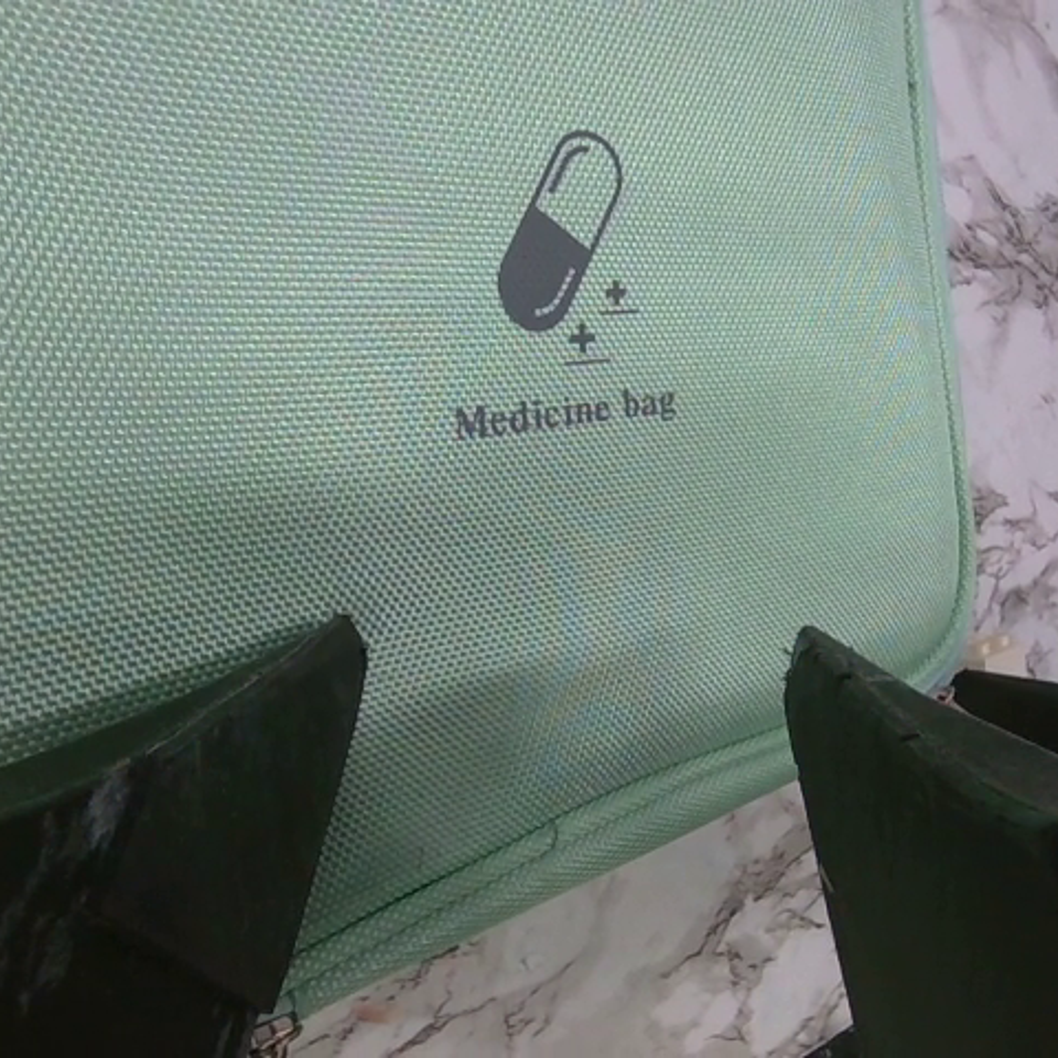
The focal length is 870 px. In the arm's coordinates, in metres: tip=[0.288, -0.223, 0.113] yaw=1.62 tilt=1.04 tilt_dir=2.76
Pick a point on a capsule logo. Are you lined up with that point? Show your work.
Capsule logo: at (538, 292)
Spot straight below the gripper: (502, 641)
Gap right in the picture ≈ 0.005 m
Gap up in the picture ≈ 0.066 m
Picture right, in the arm's axes = (cos(yaw), sin(yaw)) = (cos(1.62), sin(1.62)) = (-0.049, 0.999)
Picture up, in the arm's axes = (-sin(yaw), cos(yaw)) = (-0.999, -0.049)
Move = gap right * picture right + gap up * picture up = 0.005 * (-0.049, 0.999) + 0.066 * (-0.999, -0.049) = (-0.066, 0.002) m
New position = tip + move = (0.288, -0.223) + (-0.066, 0.002) = (0.222, -0.221) m
Distance to move = sqrt((-0.066)^2 + 0.002^2) = 0.066 m
Lined up (within 0.02 m)? 0.066 >= 0.02, so no
